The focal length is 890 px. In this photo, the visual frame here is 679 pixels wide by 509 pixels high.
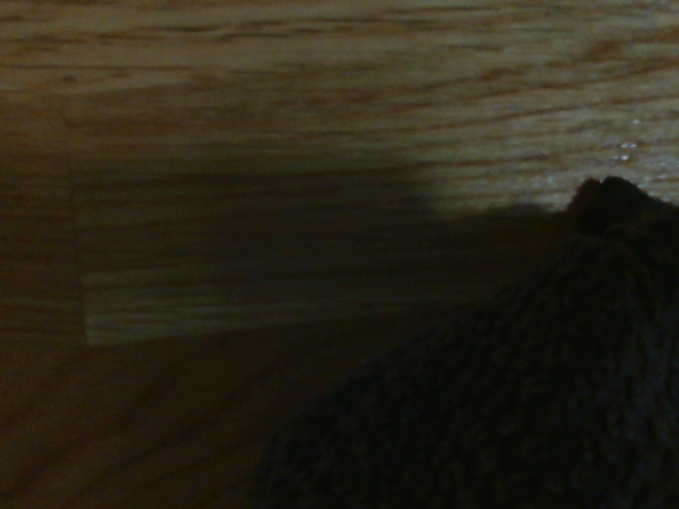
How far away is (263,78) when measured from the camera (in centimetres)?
17.9

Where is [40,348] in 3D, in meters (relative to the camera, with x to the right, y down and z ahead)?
(-0.060, 0.019, 0.179)

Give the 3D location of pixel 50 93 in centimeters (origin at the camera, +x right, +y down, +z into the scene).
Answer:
(-5.8, -3.2, 17.8)

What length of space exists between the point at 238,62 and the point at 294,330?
55 millimetres

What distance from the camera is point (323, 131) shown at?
179 mm

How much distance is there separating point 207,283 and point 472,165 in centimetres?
5.9

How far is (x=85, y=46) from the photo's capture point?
178 mm

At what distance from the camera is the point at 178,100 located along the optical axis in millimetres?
179

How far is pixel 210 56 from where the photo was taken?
7.04 inches

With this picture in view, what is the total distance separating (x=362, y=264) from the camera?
180 millimetres

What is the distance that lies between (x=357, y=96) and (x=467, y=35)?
0.99 inches

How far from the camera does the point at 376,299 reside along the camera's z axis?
18.0 cm

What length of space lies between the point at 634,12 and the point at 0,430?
0.152 m

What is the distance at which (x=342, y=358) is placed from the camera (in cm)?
18.0

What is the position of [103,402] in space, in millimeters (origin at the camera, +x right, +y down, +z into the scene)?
(-48, 30, 179)

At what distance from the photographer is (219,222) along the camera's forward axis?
0.179m
